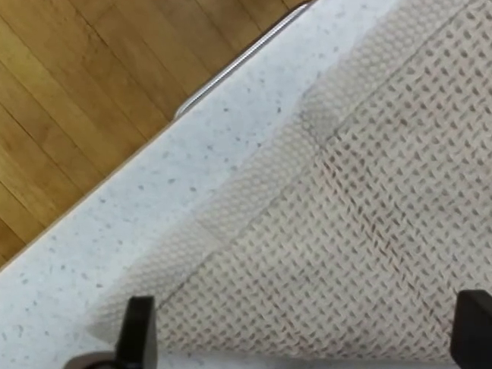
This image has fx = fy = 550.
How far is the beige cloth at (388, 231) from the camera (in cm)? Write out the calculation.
Physical size ≈ 12.8 cm
Endpoints: (388, 17), (388, 357)
Size in pixels = 357 − 17 = 340 px
Depth = focal length × physical size ÷ size in pixels = 550 × 12.8 ÷ 340 = 20.7 cm
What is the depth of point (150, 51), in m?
1.01
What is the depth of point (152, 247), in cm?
22.1
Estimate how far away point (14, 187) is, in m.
1.14
